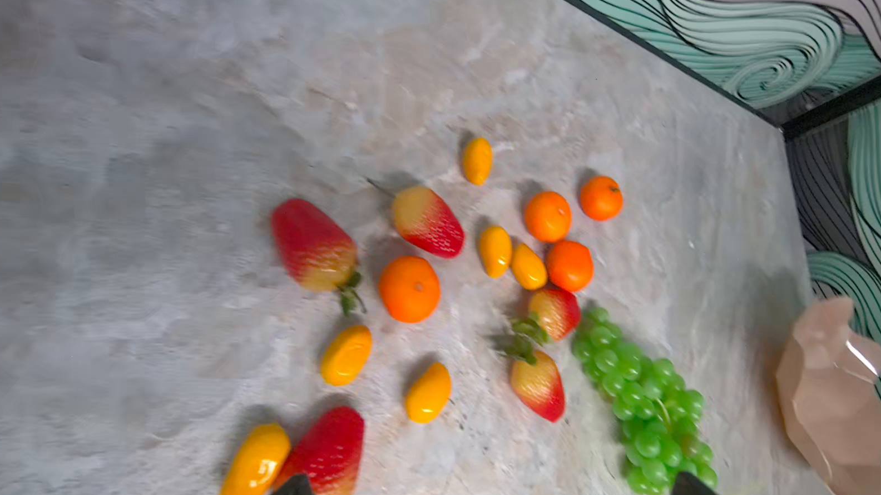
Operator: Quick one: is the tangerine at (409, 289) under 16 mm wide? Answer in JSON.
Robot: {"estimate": false}
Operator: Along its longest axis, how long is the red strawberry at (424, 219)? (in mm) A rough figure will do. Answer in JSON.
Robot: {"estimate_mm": 59}
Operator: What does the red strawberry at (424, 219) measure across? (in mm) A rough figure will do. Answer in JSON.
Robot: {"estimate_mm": 37}
